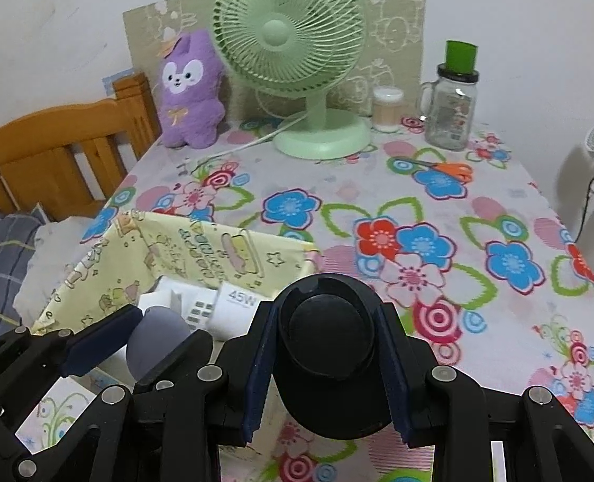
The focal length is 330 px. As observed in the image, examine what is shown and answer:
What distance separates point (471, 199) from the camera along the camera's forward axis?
15.90 inches

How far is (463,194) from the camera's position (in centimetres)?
41.4

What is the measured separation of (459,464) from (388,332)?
0.054 m

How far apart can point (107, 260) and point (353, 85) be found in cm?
53.1

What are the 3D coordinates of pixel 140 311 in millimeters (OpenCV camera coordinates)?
(-82, 37, 155)

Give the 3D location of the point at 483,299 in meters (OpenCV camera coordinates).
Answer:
(0.189, 0.062, 0.291)

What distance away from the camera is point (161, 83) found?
20.76 inches

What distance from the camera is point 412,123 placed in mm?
577

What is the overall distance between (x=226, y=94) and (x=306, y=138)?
0.748ft

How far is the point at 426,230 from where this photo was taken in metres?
0.369

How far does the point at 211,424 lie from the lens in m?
0.067

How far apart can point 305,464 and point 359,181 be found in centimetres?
36.4

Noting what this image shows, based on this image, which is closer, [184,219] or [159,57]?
[184,219]

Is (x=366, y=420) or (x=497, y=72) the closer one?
(x=366, y=420)

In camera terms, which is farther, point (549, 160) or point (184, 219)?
point (549, 160)

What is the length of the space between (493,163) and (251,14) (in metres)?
0.442

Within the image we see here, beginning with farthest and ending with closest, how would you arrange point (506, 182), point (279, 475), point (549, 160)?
point (549, 160) → point (506, 182) → point (279, 475)

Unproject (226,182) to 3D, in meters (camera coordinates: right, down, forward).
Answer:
(-0.108, -0.089, 0.482)

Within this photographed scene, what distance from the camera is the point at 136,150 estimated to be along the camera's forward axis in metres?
0.656

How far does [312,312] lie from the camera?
0.395ft

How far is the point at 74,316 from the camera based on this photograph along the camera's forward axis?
229mm

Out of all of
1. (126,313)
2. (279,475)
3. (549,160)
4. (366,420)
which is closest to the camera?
(366,420)

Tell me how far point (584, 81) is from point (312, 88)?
2.146 feet
